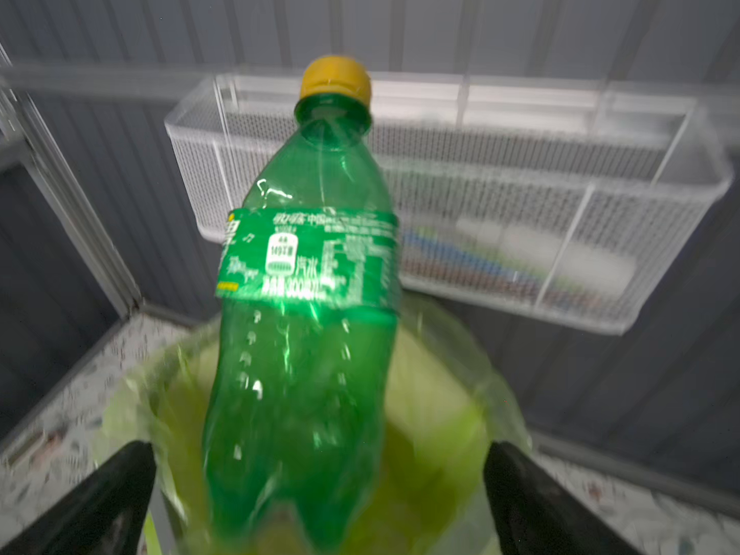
Input: Which is the more faraway one, the point at (x=166, y=500) or the point at (x=265, y=184)?
Output: I'd go with the point at (x=166, y=500).
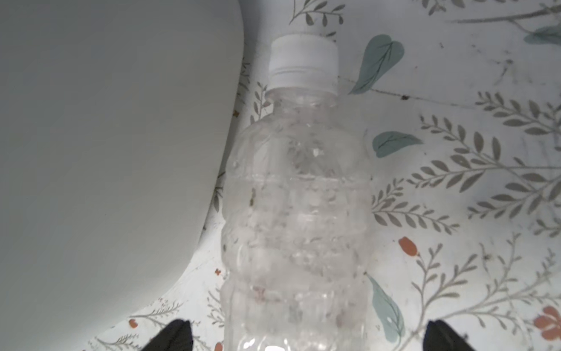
Input: Which is the more faraway one, the point at (x=157, y=264) or the point at (x=215, y=324)?
Output: I'd go with the point at (x=215, y=324).
